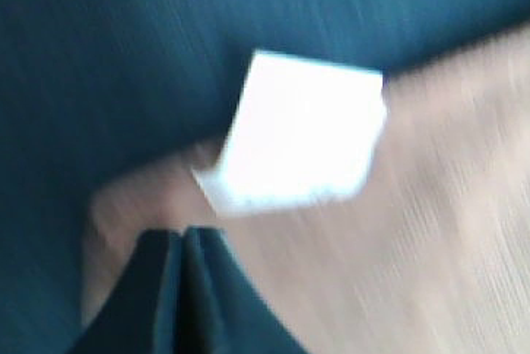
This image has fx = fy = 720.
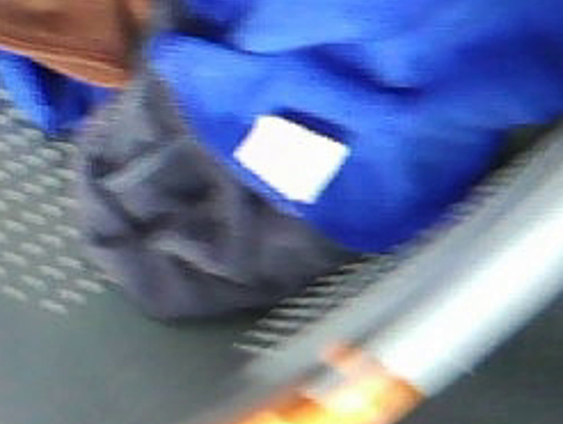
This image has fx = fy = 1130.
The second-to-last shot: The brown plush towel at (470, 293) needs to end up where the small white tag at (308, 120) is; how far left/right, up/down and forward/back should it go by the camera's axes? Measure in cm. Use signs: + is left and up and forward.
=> +4.0, +4.2, -0.5
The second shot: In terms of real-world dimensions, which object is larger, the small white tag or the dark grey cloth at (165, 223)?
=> dark grey cloth
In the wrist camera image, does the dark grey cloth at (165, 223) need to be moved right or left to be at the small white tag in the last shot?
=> right
